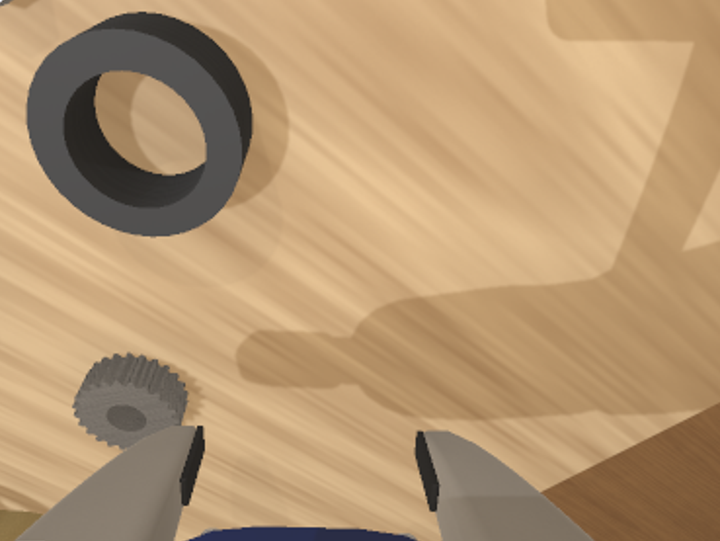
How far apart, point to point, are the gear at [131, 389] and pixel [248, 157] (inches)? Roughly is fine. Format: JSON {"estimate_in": 3}
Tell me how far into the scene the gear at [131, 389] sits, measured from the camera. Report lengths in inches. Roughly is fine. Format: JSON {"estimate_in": 7}
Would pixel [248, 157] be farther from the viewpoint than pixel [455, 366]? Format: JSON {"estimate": false}
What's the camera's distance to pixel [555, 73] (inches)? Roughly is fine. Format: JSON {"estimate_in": 5}
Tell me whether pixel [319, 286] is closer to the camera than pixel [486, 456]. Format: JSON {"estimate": false}
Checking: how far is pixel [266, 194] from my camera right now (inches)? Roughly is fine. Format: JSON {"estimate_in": 6}
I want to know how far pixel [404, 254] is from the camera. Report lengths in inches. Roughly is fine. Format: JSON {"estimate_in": 6}
